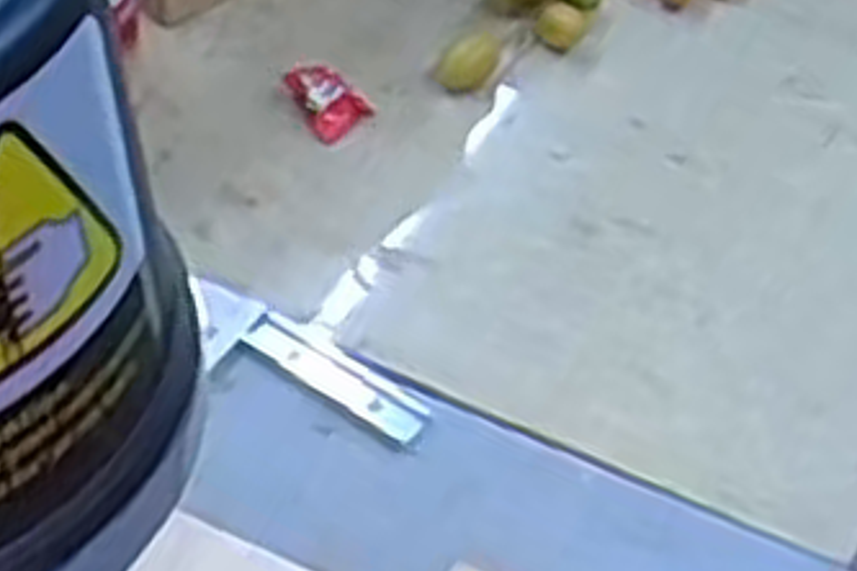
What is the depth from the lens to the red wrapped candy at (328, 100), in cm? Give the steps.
Opposite edges: (294, 66), (348, 135)
True span across the line of sight: about 3.9 cm
Apparent span = sqrt((348 - 294)^2 + (135 - 66)^2) = 88 px
Focal length: about 1700 px
Depth = focal length * true span / apparent span = 1700 * 3.9 / 88 = 75.3 cm
